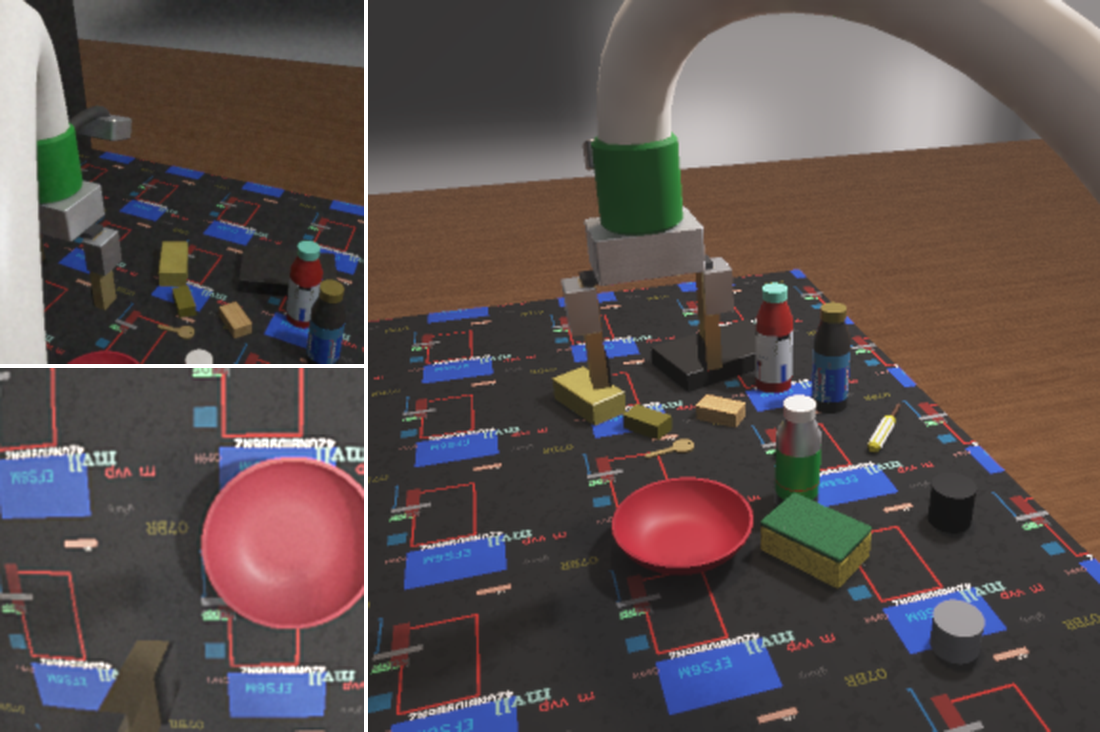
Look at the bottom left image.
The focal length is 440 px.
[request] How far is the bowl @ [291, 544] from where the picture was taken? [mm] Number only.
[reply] 336
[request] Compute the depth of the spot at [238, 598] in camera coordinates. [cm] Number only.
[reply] 33.5
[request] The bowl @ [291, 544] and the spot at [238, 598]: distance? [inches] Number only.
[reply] 2.3
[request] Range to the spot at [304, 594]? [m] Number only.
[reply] 0.339
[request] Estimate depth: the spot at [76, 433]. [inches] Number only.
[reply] 13.6
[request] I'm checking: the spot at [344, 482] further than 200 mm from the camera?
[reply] yes
